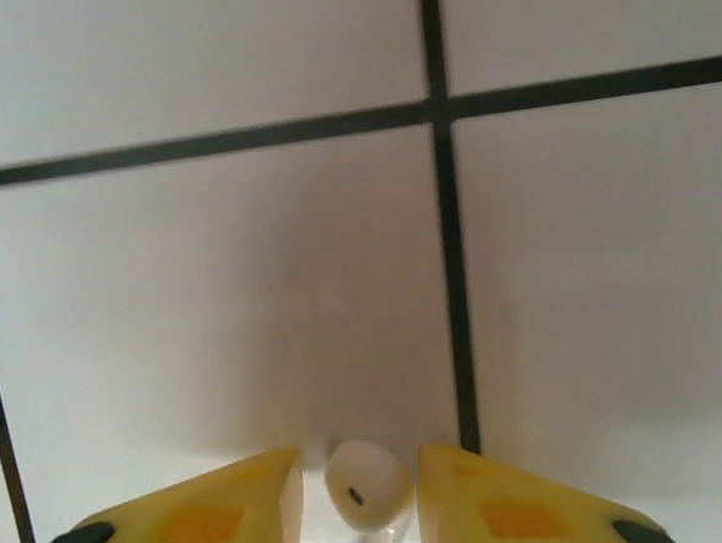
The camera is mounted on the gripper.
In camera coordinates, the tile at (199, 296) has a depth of 0.096 m.
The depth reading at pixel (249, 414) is 0.098 m.
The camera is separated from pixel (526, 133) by 0.085 m.
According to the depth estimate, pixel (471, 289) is 0.090 m from the camera.
